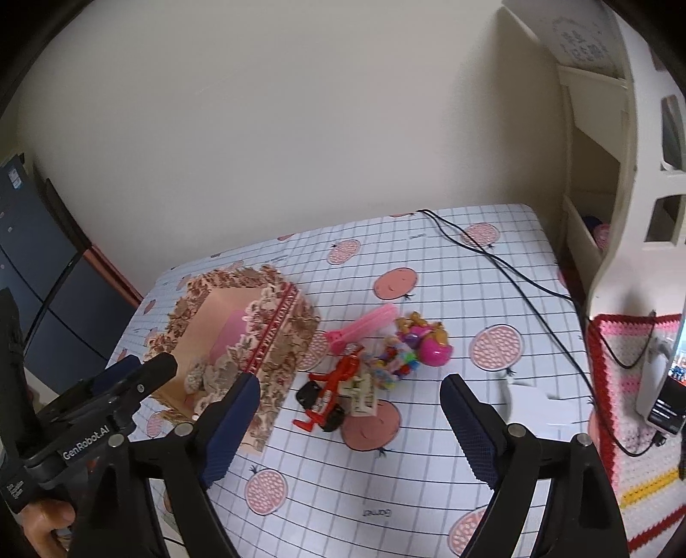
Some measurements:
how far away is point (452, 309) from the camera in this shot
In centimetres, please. approximately 33.6 cm
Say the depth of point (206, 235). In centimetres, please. approximately 76.8 cm
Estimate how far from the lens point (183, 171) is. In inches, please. approximately 22.6 in
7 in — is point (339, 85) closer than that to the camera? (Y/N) N
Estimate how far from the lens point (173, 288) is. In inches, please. approximately 29.6 in
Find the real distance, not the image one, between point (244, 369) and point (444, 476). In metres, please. approximately 0.248 m
